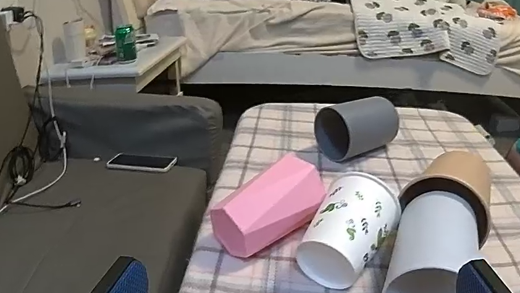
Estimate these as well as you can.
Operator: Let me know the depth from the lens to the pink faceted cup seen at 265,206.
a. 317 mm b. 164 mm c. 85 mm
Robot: a
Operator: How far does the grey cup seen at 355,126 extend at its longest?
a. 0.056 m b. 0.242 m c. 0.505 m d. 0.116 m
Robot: d
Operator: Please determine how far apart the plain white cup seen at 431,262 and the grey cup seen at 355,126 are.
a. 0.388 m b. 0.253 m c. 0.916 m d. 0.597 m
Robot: b
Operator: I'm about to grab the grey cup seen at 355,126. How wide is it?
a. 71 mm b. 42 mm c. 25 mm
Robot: a
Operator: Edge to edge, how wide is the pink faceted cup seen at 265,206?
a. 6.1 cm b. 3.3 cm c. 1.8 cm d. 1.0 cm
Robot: a
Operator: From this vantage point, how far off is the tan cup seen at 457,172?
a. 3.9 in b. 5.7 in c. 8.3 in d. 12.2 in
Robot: d
